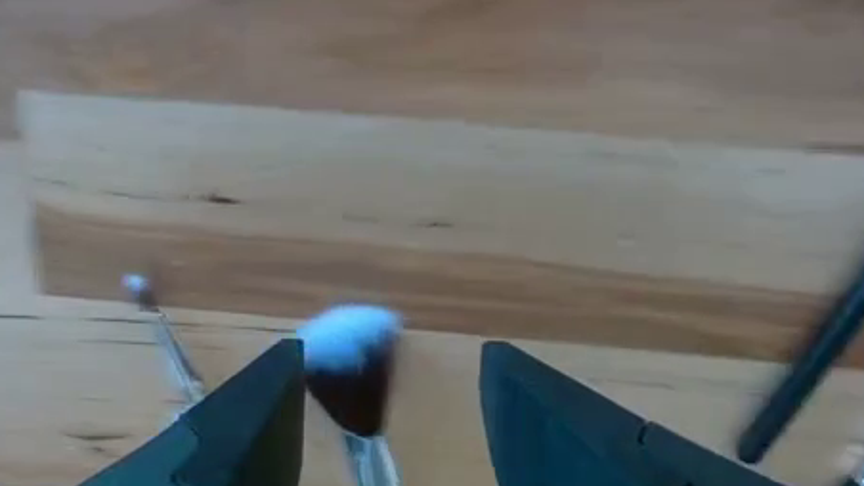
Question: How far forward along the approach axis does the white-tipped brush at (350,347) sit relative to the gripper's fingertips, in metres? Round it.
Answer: 0.02

